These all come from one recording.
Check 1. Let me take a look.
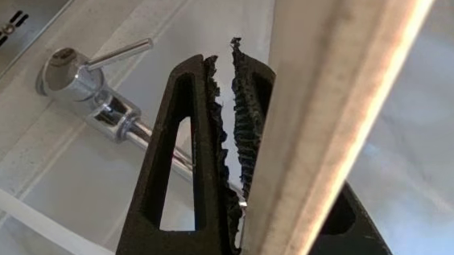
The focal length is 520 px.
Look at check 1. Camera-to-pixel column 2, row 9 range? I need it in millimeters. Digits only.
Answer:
503
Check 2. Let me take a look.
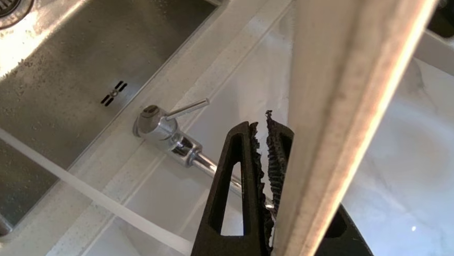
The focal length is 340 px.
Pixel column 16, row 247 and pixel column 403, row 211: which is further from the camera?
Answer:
pixel column 403, row 211
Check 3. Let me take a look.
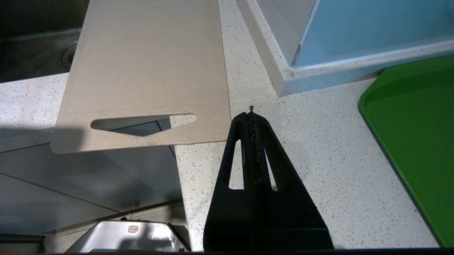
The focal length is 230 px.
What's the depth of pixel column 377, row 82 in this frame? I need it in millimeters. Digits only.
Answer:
375
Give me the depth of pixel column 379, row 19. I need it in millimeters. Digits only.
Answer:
291
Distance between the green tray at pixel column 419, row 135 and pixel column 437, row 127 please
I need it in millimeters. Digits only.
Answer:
40
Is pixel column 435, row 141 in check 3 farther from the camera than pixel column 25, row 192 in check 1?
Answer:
no
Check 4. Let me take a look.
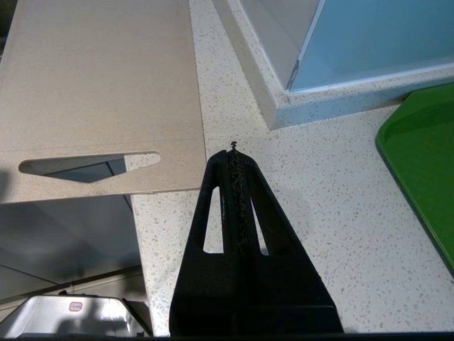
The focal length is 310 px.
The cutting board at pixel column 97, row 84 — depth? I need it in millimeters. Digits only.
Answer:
370
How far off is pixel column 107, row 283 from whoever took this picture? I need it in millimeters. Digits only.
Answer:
1023
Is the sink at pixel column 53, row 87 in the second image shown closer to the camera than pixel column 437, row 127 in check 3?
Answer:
no
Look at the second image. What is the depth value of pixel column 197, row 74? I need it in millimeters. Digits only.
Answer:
627
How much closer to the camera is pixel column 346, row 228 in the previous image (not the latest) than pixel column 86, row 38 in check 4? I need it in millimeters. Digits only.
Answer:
133
